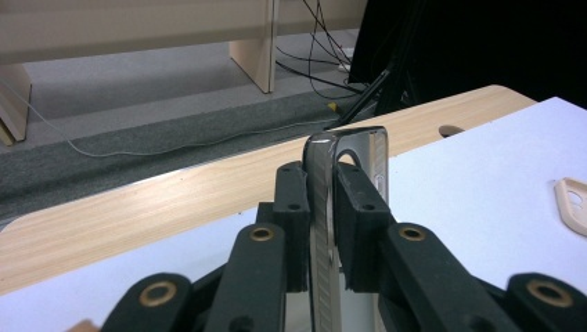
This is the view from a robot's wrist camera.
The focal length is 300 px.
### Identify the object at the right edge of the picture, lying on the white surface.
It looks like a beige phone case, only partly in view.

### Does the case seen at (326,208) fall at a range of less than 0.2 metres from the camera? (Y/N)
Y

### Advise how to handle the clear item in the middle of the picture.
Hold it gently by its sides, without squeezing hard enough to bend or crack it.

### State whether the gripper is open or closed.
The gripper is closed around an object, with its fingers on either side of it.

